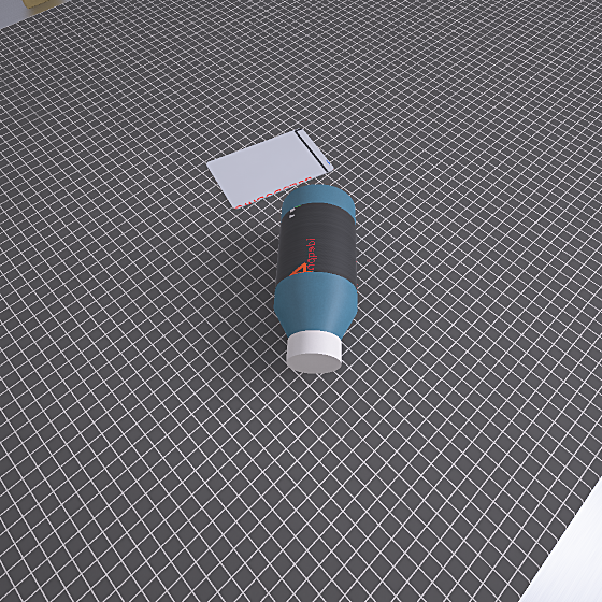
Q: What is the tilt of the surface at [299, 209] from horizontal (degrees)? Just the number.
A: 30
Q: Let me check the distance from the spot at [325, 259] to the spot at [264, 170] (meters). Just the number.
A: 0.132
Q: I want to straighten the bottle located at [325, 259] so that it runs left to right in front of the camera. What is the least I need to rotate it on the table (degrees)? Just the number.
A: 88
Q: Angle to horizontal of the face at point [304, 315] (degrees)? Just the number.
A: 34
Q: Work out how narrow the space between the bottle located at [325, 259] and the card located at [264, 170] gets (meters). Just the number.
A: 0.038
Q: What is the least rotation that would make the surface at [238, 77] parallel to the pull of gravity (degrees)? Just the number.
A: 90
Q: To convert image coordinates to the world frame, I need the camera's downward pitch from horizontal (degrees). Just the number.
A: 60
